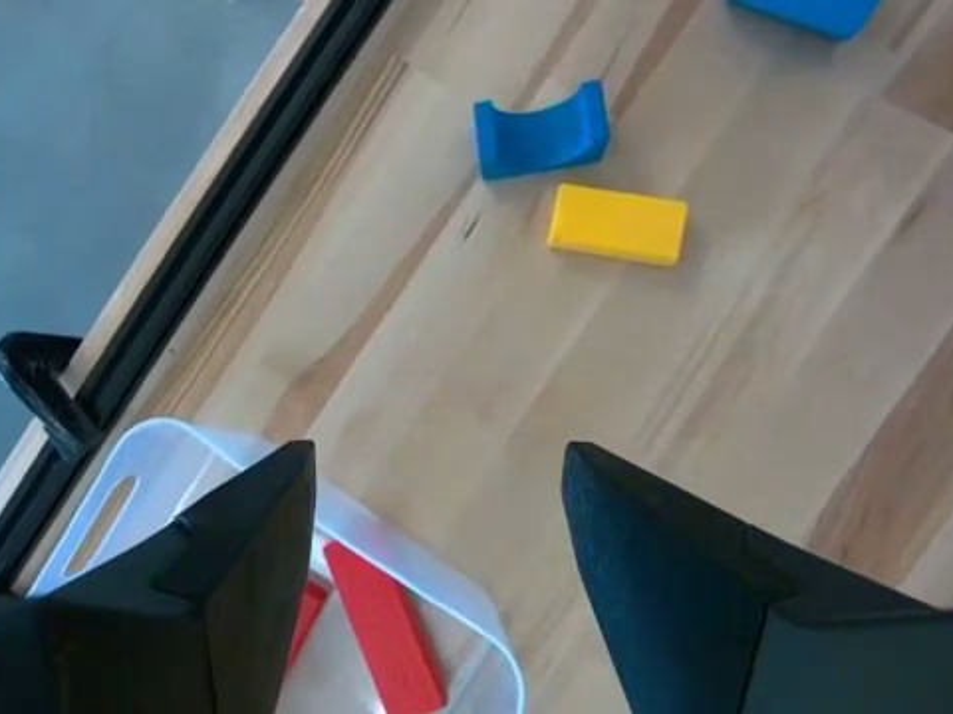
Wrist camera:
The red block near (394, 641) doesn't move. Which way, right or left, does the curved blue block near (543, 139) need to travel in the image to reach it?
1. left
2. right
1
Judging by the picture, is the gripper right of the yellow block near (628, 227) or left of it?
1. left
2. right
1
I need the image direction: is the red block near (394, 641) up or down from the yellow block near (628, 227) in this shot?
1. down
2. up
1
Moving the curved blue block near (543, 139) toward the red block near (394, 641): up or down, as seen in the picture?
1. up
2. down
2
